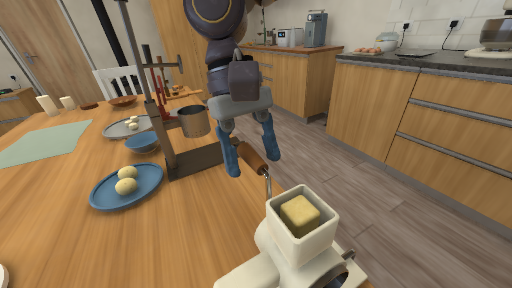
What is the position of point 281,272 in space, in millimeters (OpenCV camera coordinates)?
(26, 130, 183)

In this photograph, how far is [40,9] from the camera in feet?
7.89

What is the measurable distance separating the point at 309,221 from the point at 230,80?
0.465ft

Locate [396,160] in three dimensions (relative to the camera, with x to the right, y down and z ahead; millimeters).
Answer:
(1105, 130, 1430)

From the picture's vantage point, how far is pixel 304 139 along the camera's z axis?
214.1cm

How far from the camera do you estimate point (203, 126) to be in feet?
1.79

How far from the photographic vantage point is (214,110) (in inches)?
8.22

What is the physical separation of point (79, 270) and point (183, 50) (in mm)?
3163

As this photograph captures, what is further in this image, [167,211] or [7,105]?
[7,105]

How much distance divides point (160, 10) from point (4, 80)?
233.1 cm

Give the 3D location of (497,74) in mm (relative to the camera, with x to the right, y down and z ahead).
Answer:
(1156, -333, 870)

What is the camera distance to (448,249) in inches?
40.75

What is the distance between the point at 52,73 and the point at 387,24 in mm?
4393

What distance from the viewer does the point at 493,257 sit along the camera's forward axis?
0.99 meters

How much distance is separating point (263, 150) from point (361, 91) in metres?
1.06

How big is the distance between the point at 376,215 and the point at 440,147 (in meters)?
0.59

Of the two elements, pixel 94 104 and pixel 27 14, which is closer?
pixel 94 104

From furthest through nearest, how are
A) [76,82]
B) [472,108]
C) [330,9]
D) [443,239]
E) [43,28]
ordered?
[76,82] → [43,28] → [330,9] → [443,239] → [472,108]

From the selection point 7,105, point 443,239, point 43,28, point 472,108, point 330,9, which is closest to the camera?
point 472,108

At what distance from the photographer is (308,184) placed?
5.021ft

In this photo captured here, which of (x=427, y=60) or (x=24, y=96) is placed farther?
(x=24, y=96)

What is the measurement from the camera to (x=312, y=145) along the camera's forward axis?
6.636ft

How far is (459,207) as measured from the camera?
1.22 meters
